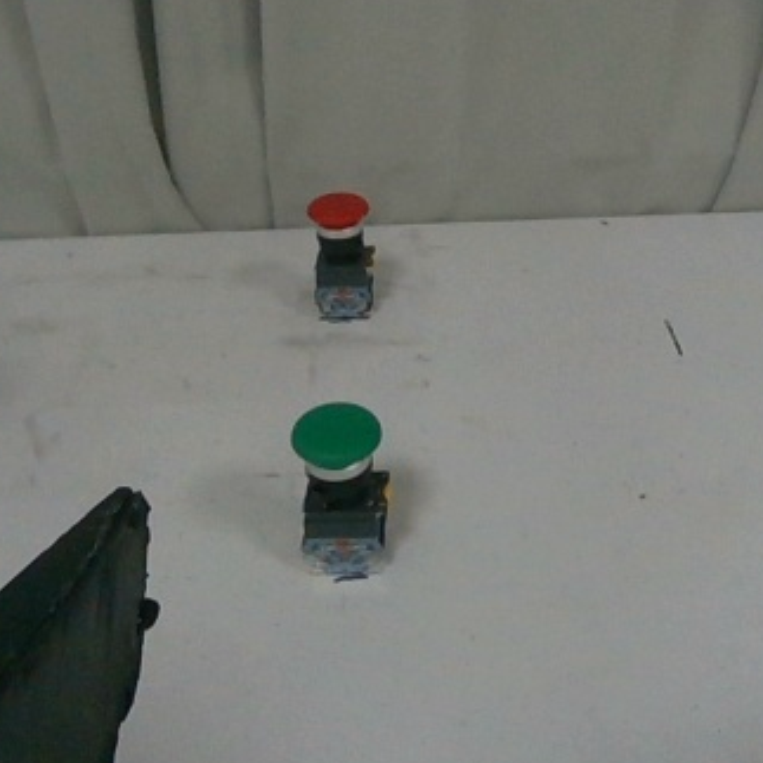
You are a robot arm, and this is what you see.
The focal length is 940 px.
how far forward along the tool axis is the green button at (336, 435) relative to the finger tips
A: 23.2 cm B: 39.1 cm
Answer: A: 23.2 cm
which way to nudge the arm for the green button at (336, 435), left or right
A: left B: right
Answer: A: left
